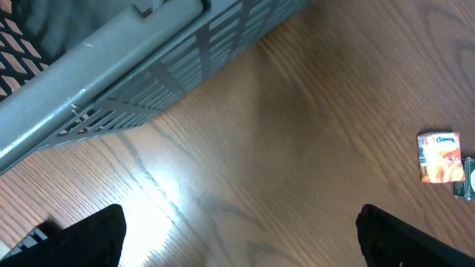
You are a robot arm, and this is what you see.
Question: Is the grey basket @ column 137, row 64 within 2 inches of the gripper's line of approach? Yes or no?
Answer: no

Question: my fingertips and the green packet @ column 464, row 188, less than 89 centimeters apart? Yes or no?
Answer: yes

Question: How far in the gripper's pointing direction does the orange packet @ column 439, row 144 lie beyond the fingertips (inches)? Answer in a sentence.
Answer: The forward distance from the fingertips along the tool axis to the orange packet @ column 439, row 144 is 9.5 inches.

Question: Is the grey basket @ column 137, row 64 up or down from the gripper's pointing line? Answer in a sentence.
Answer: For pointing at the grey basket @ column 137, row 64, the required vertical shift in the gripper frame is up.

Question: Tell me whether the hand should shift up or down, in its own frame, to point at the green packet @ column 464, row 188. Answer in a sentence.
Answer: For pointing at the green packet @ column 464, row 188, the required vertical shift in the tool frame is down.

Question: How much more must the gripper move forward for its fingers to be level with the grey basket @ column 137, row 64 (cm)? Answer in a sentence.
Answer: Moving straight along its axis, the tool tip reaches the level of the grey basket @ column 137, row 64 after 5.5 centimeters.

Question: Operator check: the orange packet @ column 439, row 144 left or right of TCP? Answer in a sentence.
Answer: The orange packet @ column 439, row 144 is positioned to the gripper's right.

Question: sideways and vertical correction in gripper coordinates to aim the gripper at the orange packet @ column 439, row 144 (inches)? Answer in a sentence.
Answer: The alignment correction needed for the orange packet @ column 439, row 144 in the end effector's frame is 11.7 inches to the right and 3.8 inches down.

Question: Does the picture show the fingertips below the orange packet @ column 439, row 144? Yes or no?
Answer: Yes.

